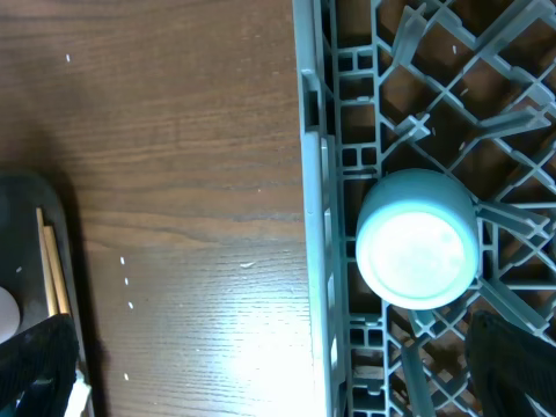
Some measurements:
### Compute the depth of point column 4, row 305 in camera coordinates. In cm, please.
34.8 centimeters.

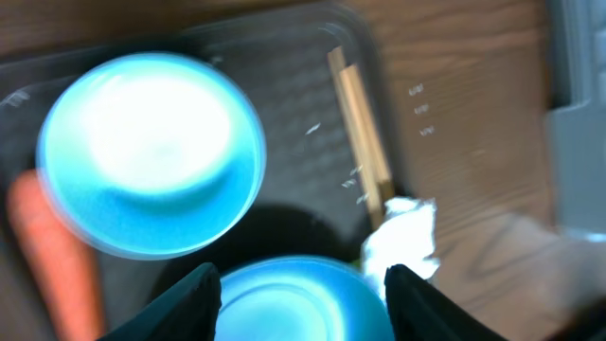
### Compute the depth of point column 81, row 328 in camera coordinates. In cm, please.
20.1 centimeters.

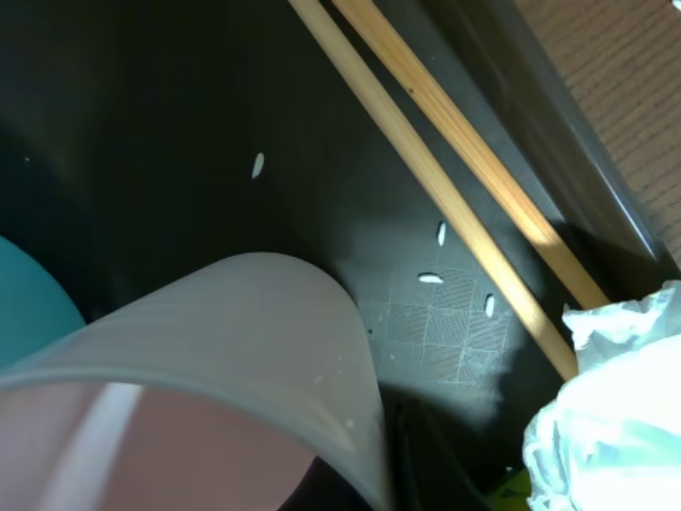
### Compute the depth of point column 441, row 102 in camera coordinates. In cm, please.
11.7 centimeters.

